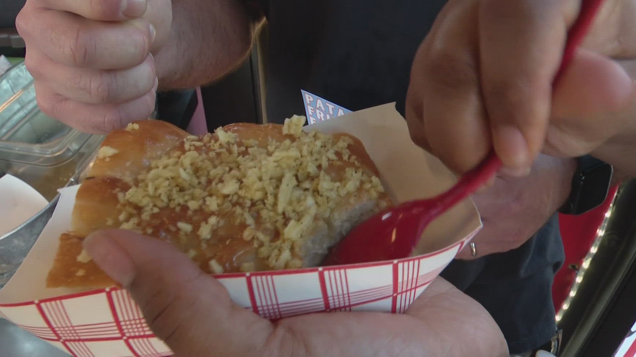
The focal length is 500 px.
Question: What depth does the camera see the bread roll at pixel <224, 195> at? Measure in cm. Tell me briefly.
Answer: The estimated depth of the bread roll at pixel <224, 195> from the camera is 19.6 centimetres.

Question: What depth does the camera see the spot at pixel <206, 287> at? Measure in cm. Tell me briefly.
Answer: The estimated depth of the spot at pixel <206, 287> from the camera is 16.1 centimetres.

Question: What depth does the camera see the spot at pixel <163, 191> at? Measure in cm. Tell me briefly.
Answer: The estimated depth of the spot at pixel <163, 191> from the camera is 19.5 centimetres.

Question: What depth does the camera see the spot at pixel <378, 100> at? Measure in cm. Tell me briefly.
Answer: The estimated depth of the spot at pixel <378, 100> from the camera is 23.4 centimetres.

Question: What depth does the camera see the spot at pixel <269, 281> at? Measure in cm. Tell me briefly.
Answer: The estimated depth of the spot at pixel <269, 281> from the camera is 16.6 centimetres.

